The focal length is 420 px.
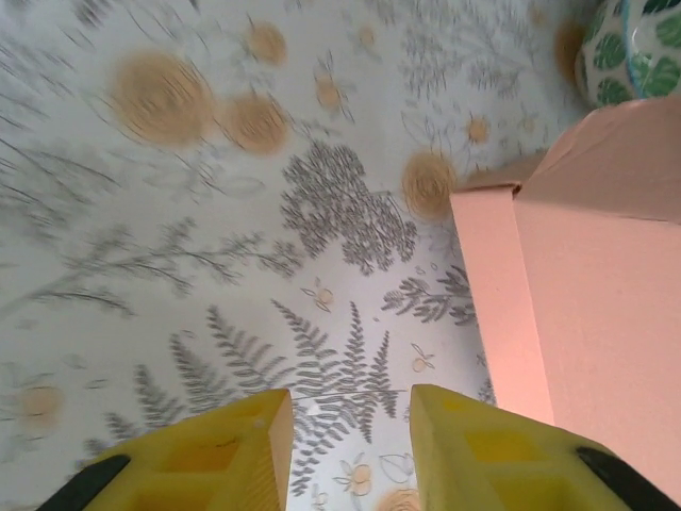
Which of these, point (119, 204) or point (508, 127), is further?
point (508, 127)

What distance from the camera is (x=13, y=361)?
0.504 feet

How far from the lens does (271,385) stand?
0.657 feet

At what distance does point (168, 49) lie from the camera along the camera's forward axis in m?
0.177

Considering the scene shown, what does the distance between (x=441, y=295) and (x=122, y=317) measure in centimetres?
16.9

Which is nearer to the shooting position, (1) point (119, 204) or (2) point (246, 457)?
(2) point (246, 457)

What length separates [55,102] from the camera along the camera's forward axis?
15.9 centimetres

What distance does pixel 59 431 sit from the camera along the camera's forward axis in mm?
160

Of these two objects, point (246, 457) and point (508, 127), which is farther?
point (508, 127)

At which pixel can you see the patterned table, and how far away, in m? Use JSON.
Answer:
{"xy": [213, 265], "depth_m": 0.187}

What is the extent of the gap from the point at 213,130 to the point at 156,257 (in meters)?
0.062

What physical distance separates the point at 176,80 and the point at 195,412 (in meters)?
0.146

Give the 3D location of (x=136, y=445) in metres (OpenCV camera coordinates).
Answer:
(-0.034, 0.031, 0.067)

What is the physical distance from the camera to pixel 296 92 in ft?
0.672

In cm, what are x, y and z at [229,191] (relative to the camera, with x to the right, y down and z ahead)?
(-5.3, -3.0, 19.0)

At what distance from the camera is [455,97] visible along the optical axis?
9.95 inches

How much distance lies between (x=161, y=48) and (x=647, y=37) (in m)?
0.348

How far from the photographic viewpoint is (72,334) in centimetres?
16.2
